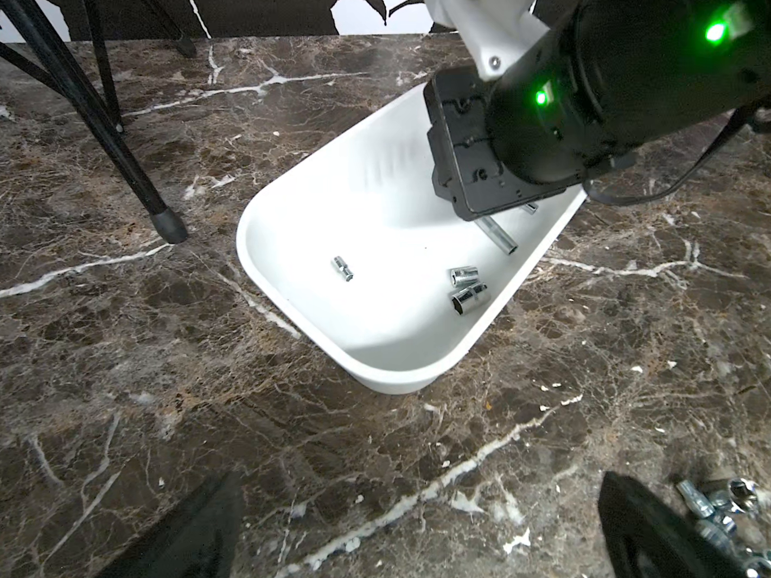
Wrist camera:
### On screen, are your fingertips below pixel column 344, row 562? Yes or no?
no

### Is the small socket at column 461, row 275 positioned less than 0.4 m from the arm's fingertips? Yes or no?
yes

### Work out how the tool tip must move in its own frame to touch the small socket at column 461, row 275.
0.028 m to the right, 0.036 m down and 0.197 m forward

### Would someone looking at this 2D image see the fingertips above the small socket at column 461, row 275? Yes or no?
no

